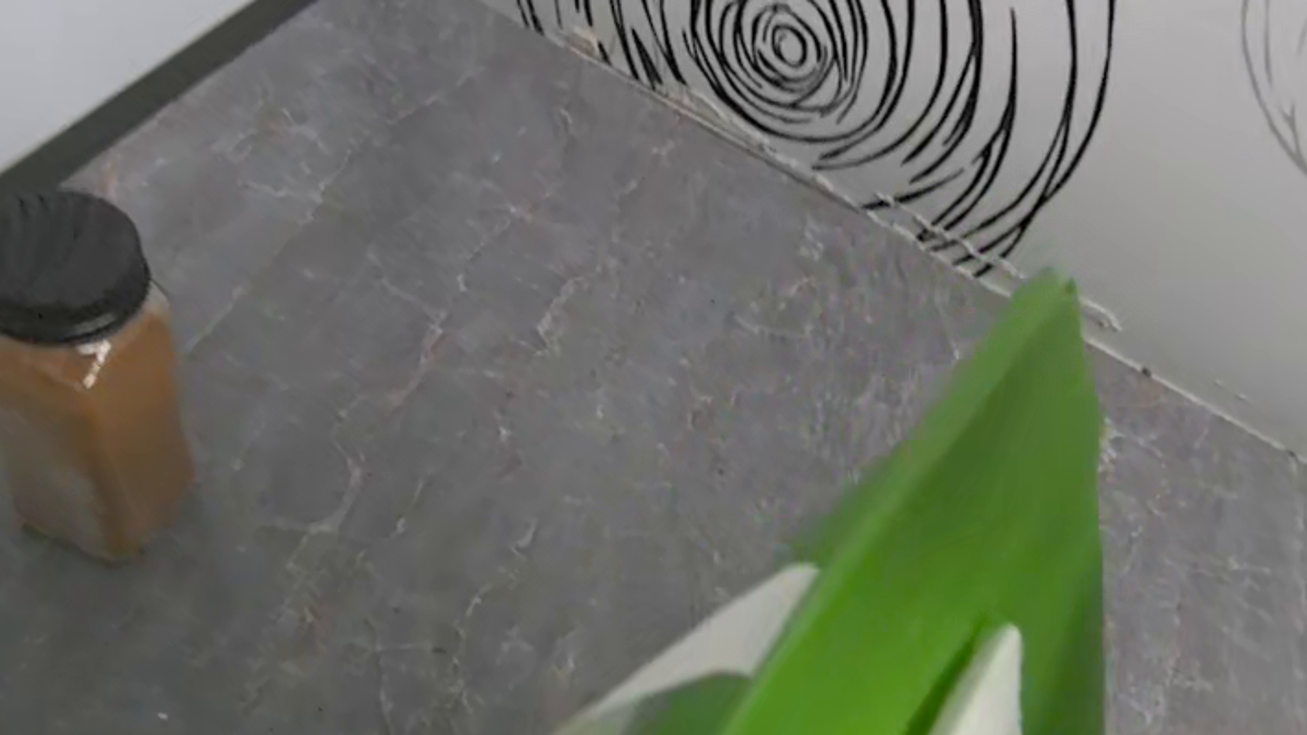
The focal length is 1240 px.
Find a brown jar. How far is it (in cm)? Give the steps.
Position in the image: (74, 352)
Edges: (25, 195), (133, 555)
Apparent size = √((133 − 25)² + (555 − 195)²) = 376 px
True size ≈ 11.0 cm
Depth = focal length × true size ÷ apparent size = 1240 × 11.0 ÷ 376 = 36.3 cm
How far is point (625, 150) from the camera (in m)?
0.566
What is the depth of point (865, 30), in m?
0.592
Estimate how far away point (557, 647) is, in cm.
41.6
